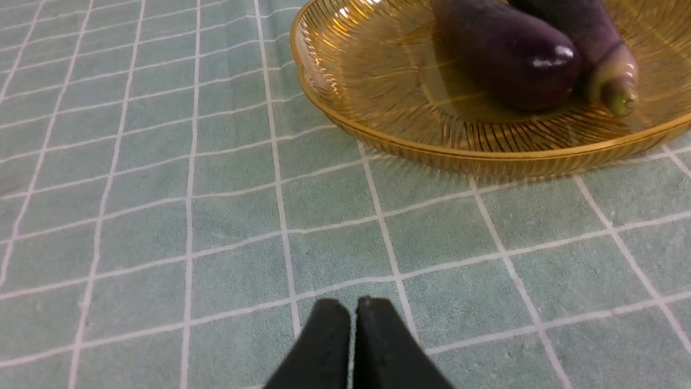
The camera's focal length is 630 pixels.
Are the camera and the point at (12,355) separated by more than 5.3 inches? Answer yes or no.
Yes
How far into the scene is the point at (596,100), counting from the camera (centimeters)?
32.1
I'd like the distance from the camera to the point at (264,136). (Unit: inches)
14.5
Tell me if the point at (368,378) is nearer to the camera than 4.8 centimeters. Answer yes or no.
No
